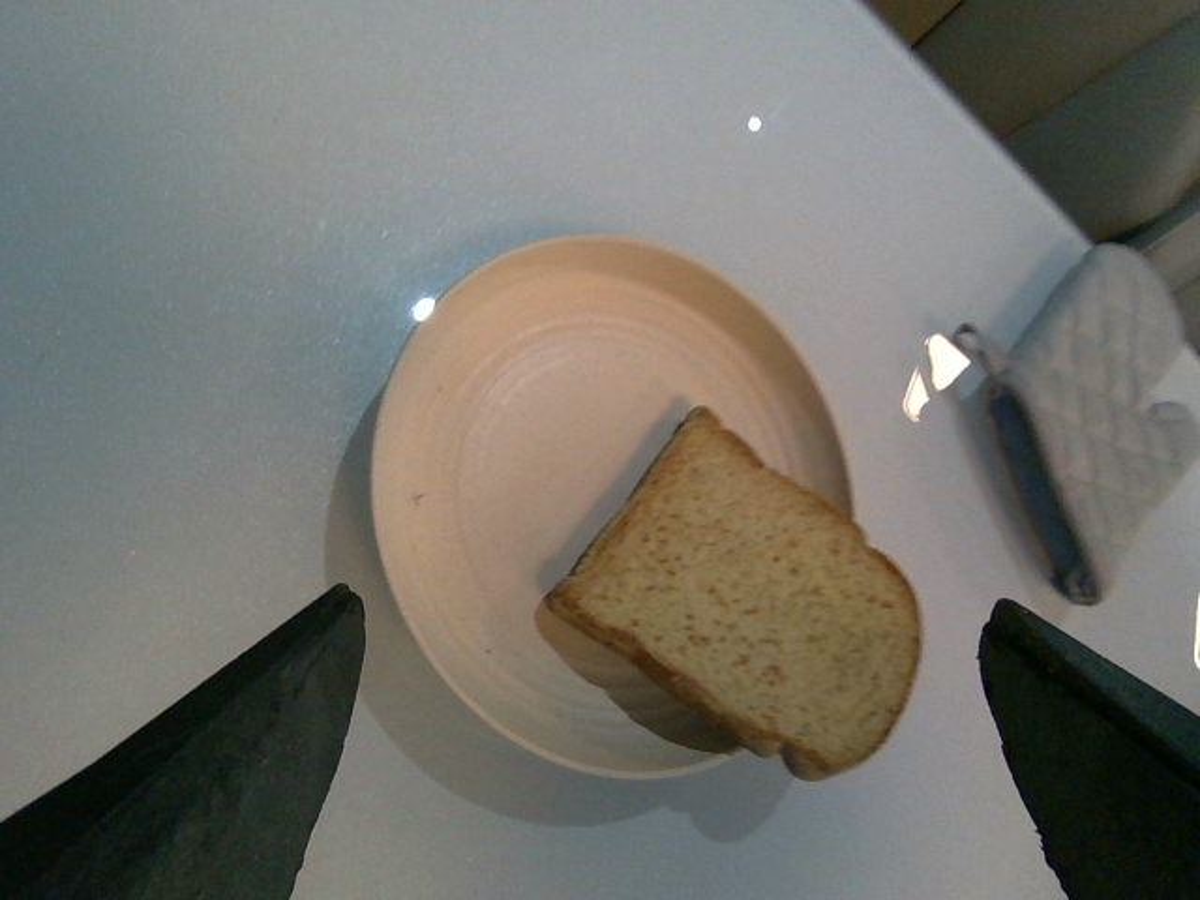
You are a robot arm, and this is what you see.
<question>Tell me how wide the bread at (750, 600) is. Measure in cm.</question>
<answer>Probably around 13.7 cm.</answer>
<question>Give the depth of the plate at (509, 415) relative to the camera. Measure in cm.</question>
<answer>About 31.9 cm from the camera.</answer>
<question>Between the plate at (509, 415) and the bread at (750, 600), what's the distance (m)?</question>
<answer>Best guess: 0.127 m.</answer>
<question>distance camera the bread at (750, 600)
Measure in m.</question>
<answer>Its depth is about 0.304 m.</answer>
